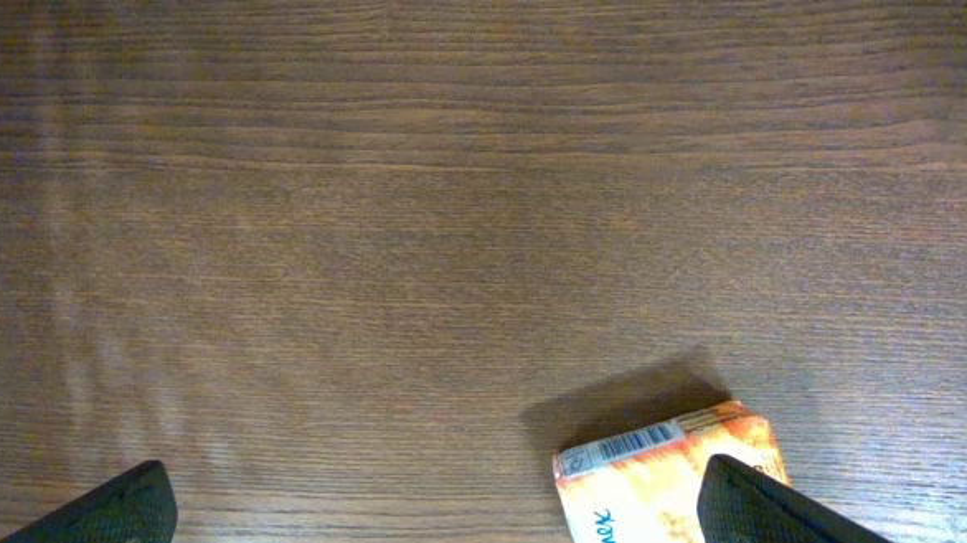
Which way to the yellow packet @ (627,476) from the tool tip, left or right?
right

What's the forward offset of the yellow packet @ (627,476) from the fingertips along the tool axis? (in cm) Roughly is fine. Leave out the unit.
7

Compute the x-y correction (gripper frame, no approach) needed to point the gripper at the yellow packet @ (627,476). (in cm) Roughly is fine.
right 7 and down 7

